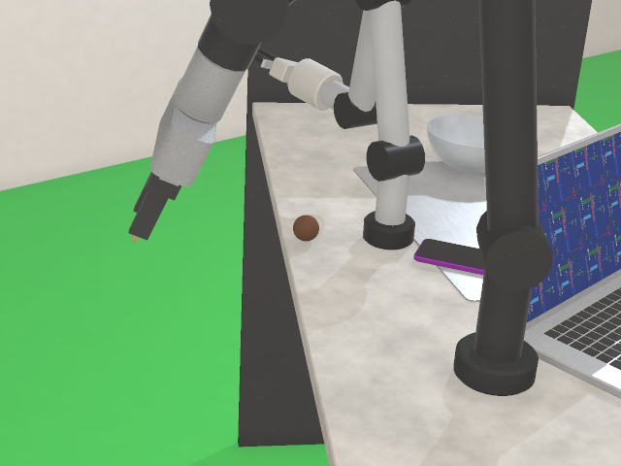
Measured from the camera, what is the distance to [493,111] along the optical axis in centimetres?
110.0

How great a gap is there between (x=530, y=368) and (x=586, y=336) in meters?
0.15

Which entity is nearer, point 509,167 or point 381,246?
point 509,167

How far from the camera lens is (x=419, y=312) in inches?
54.93

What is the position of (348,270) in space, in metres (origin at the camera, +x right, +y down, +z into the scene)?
(0.055, 0.054, 1.495)

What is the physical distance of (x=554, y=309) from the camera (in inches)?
54.55

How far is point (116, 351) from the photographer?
2.89m

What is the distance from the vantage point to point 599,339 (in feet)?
4.37

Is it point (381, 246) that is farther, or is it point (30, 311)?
point (30, 311)

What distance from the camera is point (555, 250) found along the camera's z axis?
1383mm

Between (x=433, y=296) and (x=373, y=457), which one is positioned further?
(x=433, y=296)

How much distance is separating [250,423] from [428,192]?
3.210 feet

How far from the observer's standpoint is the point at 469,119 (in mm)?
1937

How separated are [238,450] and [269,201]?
65.8 cm

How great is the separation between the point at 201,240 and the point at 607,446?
8.274 feet

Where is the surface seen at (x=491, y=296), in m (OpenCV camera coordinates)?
(0.209, 0.073, 1.196)

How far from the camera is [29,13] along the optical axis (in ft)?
12.02
